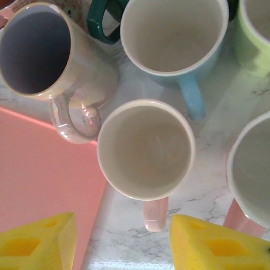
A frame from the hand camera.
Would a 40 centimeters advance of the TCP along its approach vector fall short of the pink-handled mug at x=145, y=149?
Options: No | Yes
No
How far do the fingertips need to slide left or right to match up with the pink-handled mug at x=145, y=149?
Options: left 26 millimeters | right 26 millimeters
right 26 millimeters
